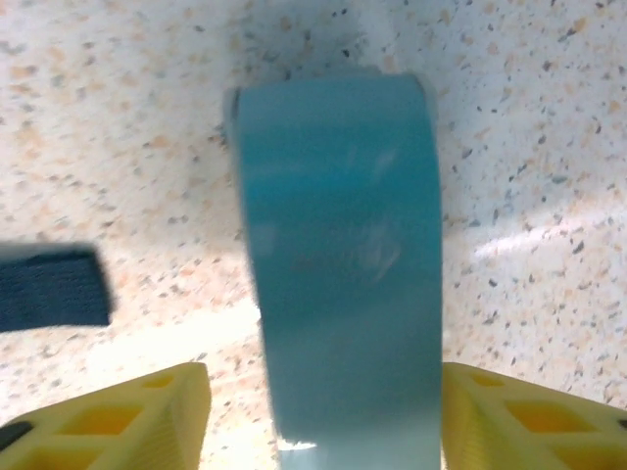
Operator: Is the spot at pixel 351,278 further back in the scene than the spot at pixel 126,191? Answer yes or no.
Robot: no
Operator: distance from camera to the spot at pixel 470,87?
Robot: The spot at pixel 470,87 sits 3.9 inches from the camera.
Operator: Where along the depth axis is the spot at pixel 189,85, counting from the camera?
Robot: Looking through the camera, the spot at pixel 189,85 is about 3.7 inches away.
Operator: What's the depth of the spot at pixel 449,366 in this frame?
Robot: From the viewpoint of this photo, the spot at pixel 449,366 is 3.3 inches away.
